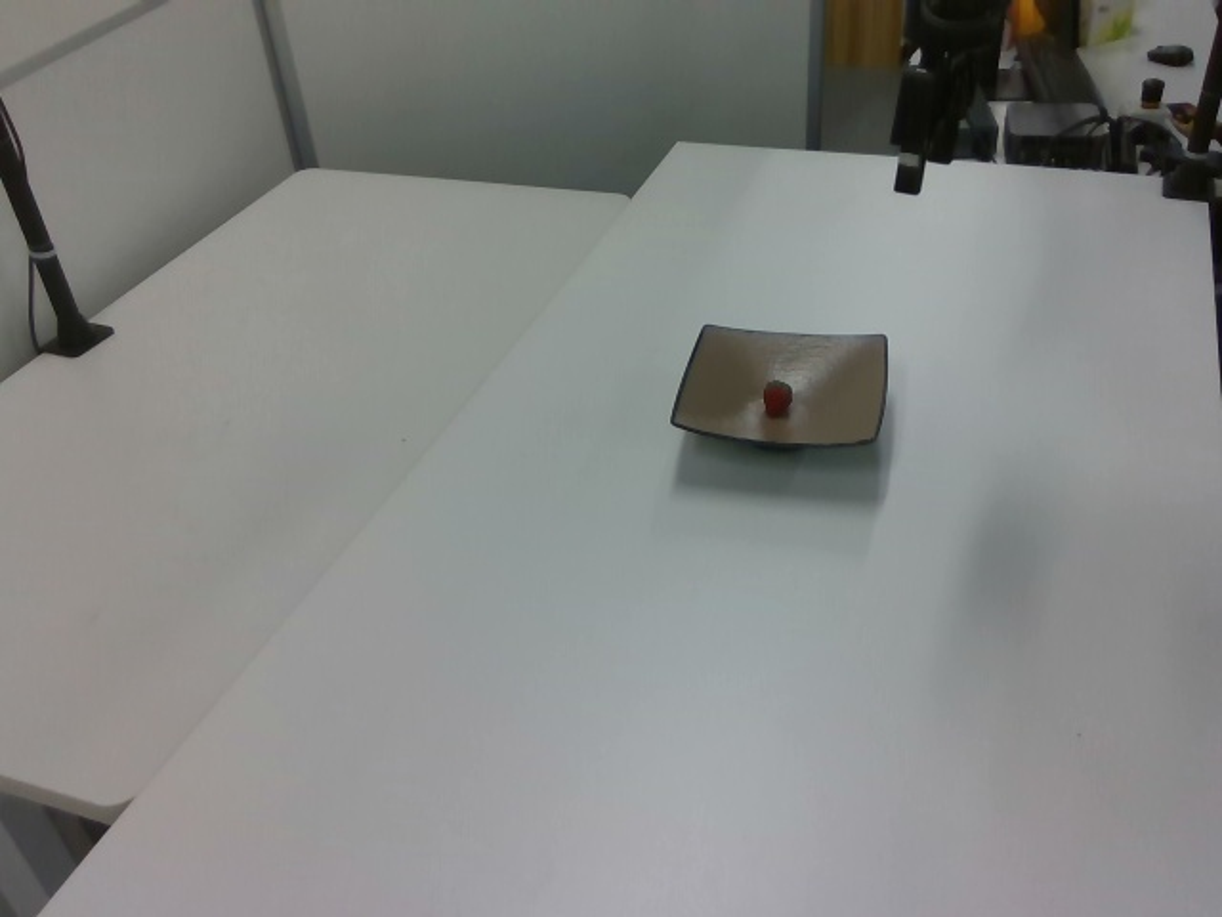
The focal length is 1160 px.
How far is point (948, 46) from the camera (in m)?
0.922
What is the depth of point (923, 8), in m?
0.921
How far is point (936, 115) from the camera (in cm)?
94.8
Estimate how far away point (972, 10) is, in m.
0.906
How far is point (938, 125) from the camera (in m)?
0.950
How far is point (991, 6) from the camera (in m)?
0.911
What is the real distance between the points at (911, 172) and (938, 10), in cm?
12.6
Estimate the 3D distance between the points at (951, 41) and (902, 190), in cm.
12.3
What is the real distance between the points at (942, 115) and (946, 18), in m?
0.075
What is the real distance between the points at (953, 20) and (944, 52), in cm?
2.5
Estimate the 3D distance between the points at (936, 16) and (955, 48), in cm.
3.0
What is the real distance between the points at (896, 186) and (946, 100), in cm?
7.8
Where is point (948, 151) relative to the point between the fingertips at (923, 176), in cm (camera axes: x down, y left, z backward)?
-2.8, -2.8, -2.3
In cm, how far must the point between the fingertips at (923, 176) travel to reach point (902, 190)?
4.9
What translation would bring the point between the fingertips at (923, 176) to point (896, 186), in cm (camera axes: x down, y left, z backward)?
1.6, 3.2, 3.5
